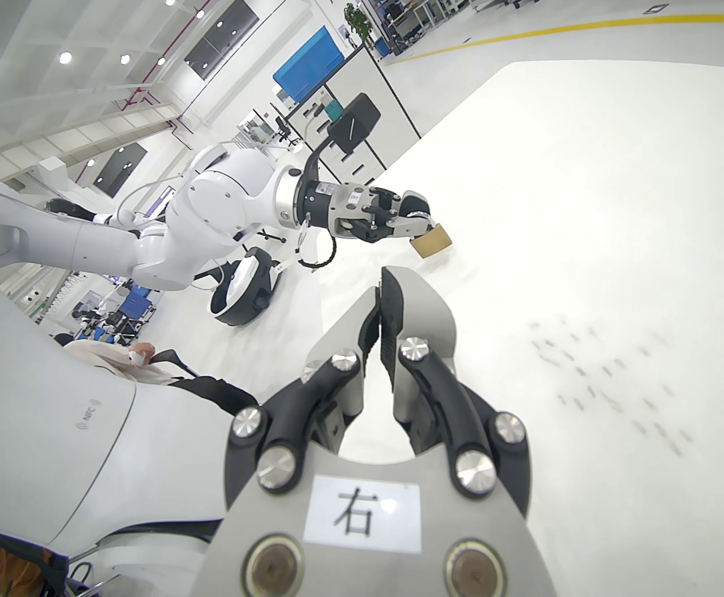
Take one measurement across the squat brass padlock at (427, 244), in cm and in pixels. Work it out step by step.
Real size: about 4.4 cm
Edges: (416, 252), (446, 233)
Size in pixels = sqrt((446 - 416)^2 + (252 - 233)^2) = 36 px
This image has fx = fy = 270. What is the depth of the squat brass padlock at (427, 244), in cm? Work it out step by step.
Depth = focal length * real size / size in pixels = 270 * 4.4 / 36 = 33.0 cm
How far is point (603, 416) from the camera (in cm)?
16.5
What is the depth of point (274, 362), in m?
1.858
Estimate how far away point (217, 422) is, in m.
0.430
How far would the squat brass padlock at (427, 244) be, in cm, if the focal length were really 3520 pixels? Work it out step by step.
Depth = focal length * real size / size in pixels = 3520 * 4.4 / 36 = 430.2 cm
